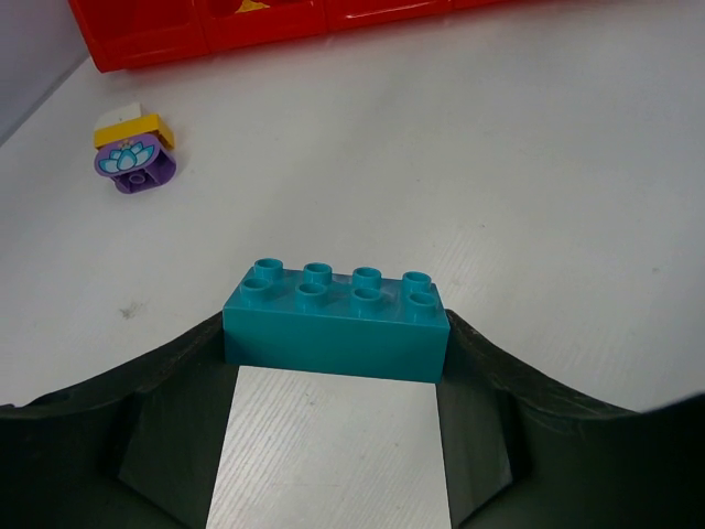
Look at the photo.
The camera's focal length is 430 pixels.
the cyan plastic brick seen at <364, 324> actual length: 6.2cm
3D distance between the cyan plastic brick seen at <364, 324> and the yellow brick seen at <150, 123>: 36.6cm
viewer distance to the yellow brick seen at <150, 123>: 39.4cm
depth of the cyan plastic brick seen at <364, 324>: 11.7cm
